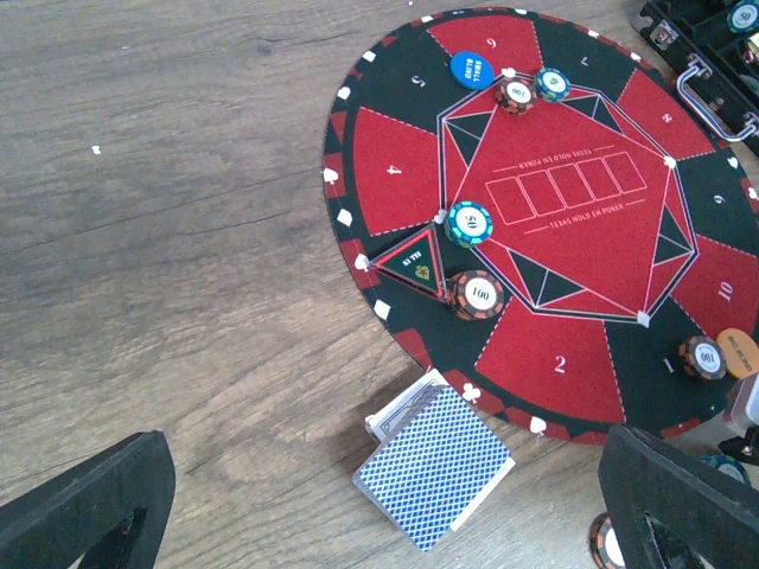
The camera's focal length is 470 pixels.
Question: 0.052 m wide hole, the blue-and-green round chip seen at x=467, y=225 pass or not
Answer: Yes.

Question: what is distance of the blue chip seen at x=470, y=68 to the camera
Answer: Around 0.480 m.

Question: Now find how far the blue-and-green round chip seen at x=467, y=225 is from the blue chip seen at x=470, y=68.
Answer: Around 0.195 m.

